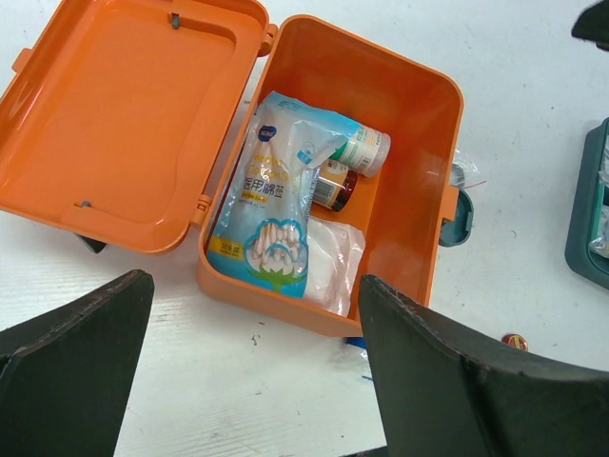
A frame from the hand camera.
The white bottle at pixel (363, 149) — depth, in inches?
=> roughly 15.6 inches
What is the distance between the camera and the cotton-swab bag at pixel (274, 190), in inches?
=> roughly 13.7 inches
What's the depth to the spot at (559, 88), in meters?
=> roughly 0.568 meters
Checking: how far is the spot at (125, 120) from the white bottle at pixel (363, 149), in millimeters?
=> roughly 213 millimeters
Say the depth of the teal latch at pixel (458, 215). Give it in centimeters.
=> roughly 33.0 centimeters
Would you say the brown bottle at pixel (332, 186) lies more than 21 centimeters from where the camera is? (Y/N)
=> Y
